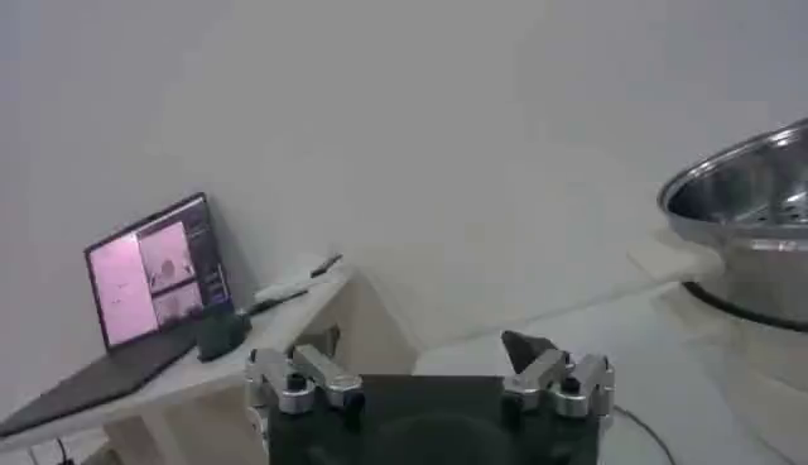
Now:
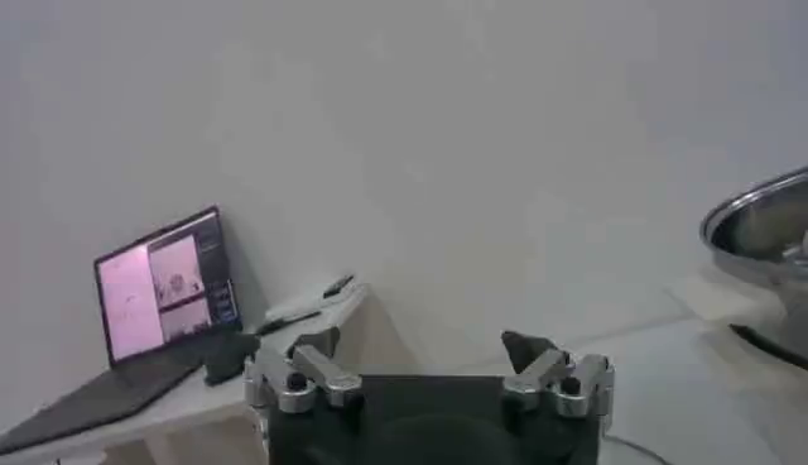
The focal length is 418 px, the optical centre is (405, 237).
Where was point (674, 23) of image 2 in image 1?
out of view
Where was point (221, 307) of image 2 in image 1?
[212, 290]
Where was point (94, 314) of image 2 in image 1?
[87, 301]
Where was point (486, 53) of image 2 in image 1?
[462, 32]
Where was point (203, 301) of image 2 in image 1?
[195, 285]
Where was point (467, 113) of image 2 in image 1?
[445, 92]
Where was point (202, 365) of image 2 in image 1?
[195, 346]
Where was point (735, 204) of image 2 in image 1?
[692, 172]
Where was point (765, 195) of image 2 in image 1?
[720, 163]
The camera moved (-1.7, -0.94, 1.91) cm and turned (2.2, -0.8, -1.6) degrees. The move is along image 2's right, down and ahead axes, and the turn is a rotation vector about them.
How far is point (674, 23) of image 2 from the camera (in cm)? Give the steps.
In image 1: out of view, so can't triangulate
Depth by eye ≈ 54.2 cm
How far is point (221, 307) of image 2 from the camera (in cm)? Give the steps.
In image 1: (212, 290)
Lens distortion: small
With the camera's turn undone = (212, 290) rotated by (-2.2, 0.8, 1.6) degrees = (216, 301)
Shift in y = 301 - 307 = -6 px, too small to triangulate
Depth by eye ≈ 79.3 cm
